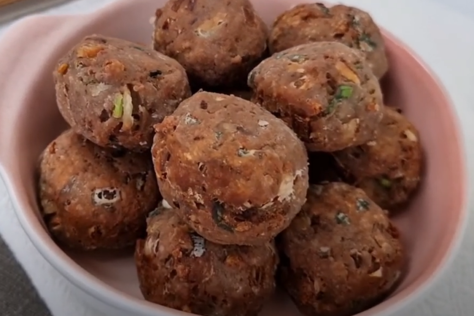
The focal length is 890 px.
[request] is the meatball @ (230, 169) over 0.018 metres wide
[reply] yes
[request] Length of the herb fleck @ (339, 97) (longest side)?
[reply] About 0.010 metres, I think.
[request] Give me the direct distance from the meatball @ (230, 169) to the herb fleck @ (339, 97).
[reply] Around 0.046 metres.
